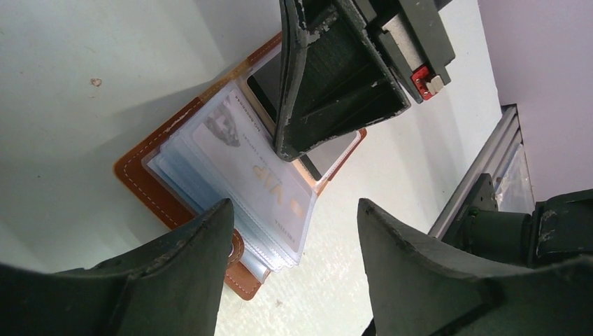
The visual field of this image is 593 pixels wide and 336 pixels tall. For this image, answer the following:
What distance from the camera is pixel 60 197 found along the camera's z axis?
12.6 centimetres

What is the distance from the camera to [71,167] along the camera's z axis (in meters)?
0.13

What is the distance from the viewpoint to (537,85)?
510mm

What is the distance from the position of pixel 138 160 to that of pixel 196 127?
3.1 centimetres

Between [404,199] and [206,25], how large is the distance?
0.763 ft

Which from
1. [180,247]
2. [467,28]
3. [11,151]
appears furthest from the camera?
[467,28]

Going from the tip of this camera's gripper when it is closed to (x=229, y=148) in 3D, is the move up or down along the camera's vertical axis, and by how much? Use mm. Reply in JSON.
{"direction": "up", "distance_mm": 29}

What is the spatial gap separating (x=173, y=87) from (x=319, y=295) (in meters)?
0.17

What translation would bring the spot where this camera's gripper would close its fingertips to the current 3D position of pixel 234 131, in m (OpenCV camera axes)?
(-0.033, -0.038, 0.015)

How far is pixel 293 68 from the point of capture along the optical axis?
13.7 cm

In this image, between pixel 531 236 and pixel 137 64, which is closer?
pixel 137 64

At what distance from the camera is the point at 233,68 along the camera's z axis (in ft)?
0.58

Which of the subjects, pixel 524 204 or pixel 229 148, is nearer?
pixel 229 148

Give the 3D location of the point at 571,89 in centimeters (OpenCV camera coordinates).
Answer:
(44.5, -12.9, 48.5)

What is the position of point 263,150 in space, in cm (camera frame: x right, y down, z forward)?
(-2.1, -1.1, 17.8)

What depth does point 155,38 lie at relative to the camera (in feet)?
0.50

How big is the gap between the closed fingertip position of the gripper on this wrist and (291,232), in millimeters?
42

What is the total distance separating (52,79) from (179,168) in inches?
2.46

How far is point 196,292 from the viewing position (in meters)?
0.09

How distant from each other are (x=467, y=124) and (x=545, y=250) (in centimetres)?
18.4

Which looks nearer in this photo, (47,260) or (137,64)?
(47,260)

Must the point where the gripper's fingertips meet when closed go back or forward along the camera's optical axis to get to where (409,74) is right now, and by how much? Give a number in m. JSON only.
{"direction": "back", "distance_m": 0.018}

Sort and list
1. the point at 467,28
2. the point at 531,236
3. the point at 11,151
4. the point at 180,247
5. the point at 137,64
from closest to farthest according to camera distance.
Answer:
the point at 180,247 < the point at 11,151 < the point at 137,64 < the point at 531,236 < the point at 467,28

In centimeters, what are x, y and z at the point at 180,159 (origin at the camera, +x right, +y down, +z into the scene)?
(-5.6, -0.5, 14.3)

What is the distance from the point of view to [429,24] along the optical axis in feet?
0.38

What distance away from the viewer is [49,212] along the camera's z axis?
12.3 cm

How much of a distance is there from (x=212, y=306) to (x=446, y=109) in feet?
1.17
